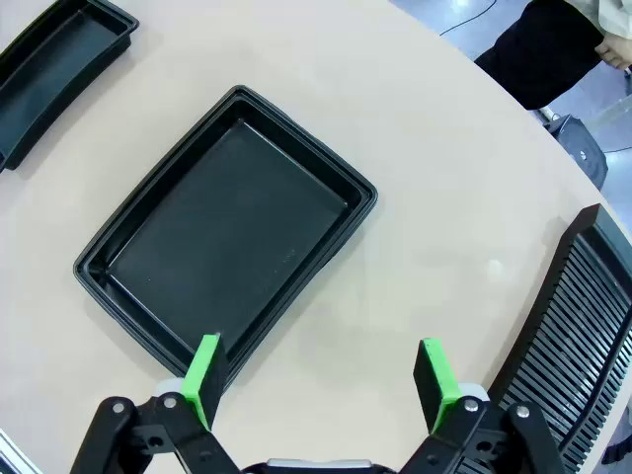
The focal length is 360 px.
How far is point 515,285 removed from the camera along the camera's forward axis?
0.30 metres

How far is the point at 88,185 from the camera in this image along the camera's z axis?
0.816 ft

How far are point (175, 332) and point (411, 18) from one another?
1.285 feet

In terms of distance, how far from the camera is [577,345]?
0.28 metres

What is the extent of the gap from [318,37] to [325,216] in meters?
0.18

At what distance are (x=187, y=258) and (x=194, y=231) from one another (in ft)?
0.07

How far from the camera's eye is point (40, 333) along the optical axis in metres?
0.22

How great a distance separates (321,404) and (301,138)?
0.20 m

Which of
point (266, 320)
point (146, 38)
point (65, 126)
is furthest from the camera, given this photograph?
point (146, 38)

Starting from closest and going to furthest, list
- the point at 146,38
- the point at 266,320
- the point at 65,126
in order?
the point at 266,320 < the point at 65,126 < the point at 146,38

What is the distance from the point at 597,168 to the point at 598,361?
3.476 feet

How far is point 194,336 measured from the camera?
24.4 cm

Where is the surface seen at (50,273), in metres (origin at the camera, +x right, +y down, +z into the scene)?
(-0.219, 0.021, 0.233)

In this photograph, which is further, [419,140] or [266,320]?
[419,140]

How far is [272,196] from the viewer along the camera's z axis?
0.882 ft

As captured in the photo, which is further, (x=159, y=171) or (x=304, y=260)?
(x=304, y=260)

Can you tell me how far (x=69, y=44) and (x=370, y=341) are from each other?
0.42 m

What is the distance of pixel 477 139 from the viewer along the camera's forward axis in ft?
1.03

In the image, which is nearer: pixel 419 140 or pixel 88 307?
pixel 88 307

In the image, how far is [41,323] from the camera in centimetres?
22.5

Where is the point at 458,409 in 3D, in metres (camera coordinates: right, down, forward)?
(0.040, 0.046, 0.087)

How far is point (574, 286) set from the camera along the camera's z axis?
0.28 meters

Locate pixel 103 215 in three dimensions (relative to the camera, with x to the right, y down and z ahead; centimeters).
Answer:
(-17.2, -2.5, 24.8)
